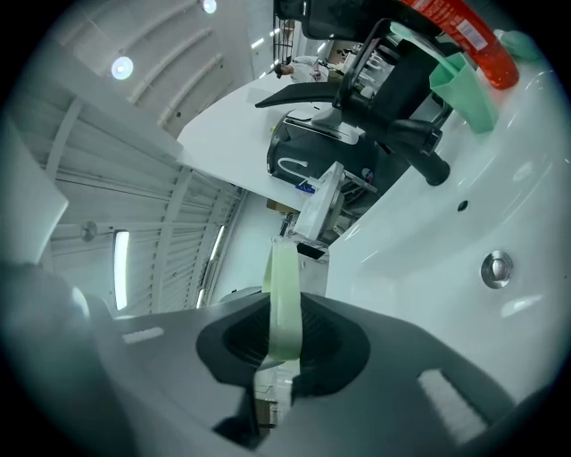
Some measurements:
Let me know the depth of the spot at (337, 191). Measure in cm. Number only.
71.9
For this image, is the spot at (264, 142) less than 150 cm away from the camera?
nope
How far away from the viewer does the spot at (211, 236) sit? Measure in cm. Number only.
389.2
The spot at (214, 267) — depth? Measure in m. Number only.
4.569
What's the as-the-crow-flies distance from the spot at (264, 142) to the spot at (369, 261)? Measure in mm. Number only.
2645
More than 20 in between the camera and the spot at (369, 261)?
nope
